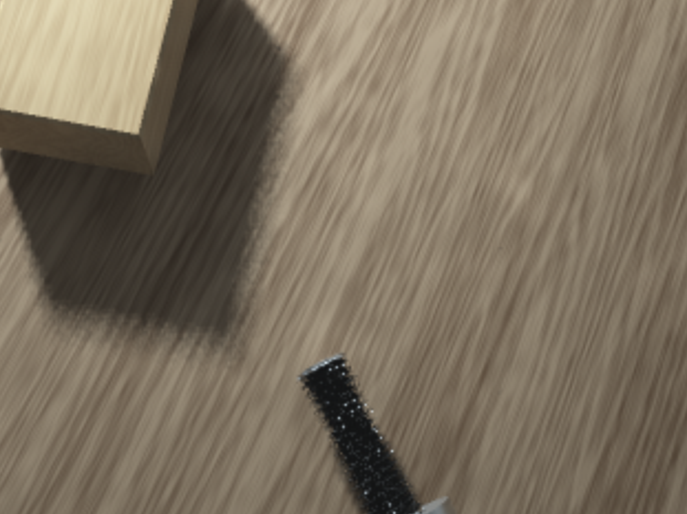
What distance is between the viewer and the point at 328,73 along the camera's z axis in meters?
0.388

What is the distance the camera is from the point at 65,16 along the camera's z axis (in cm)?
34.0

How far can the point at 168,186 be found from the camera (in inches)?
14.63

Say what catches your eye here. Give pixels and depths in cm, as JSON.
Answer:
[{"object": "block", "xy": [93, 20], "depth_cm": 34.0}]

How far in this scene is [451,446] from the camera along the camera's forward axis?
357 mm

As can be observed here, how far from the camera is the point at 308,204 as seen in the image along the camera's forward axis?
0.374 metres

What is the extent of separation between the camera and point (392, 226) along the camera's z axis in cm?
37.5

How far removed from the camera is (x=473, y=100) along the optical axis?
0.390 meters
